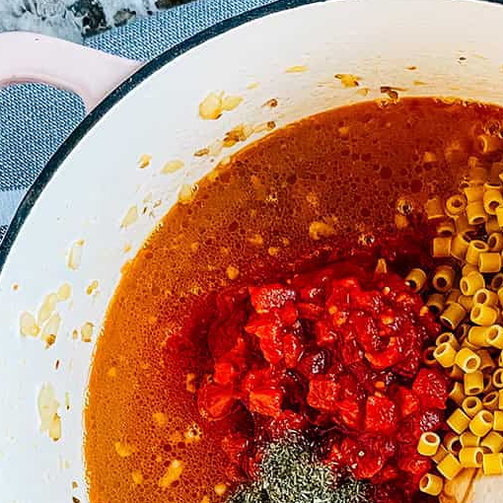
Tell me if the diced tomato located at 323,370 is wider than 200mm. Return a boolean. False
